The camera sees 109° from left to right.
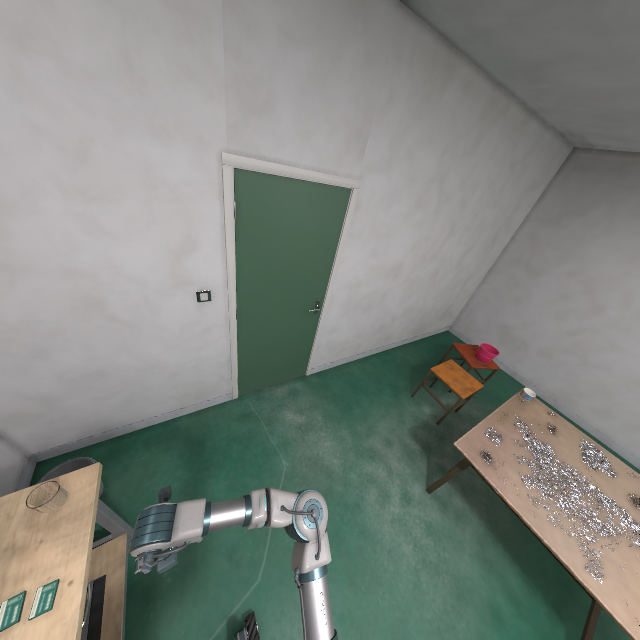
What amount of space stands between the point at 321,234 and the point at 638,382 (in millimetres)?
3880

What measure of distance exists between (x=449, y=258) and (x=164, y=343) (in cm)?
305.3

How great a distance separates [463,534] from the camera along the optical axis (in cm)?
176.7

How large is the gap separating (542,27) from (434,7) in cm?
50.0

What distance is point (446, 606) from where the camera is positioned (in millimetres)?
1445

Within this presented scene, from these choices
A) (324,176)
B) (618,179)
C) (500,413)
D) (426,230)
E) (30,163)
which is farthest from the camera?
(618,179)

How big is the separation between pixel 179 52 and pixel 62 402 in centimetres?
200.6

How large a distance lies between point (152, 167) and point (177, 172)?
0.314 feet

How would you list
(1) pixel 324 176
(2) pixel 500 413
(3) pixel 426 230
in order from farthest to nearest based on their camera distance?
(3) pixel 426 230
(2) pixel 500 413
(1) pixel 324 176

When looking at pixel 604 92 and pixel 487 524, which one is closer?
pixel 604 92

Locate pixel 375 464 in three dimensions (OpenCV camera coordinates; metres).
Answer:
(0.507, 1.321, 2.052)

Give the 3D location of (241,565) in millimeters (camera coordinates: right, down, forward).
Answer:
(-493, 1541, 1409)

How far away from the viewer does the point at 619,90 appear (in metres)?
1.354

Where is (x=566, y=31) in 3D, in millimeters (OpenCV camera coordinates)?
(1121, -1312, 1022)

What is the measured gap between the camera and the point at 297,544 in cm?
52.4

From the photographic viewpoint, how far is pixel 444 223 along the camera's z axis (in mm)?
2289

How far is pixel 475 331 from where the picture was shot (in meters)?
3.848

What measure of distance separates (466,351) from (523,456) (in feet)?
4.909

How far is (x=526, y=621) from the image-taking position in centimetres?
146.3

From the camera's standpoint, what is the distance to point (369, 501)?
1816mm

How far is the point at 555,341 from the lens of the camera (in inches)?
119.07

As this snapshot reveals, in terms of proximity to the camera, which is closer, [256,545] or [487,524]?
[256,545]

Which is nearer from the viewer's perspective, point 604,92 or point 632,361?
point 604,92
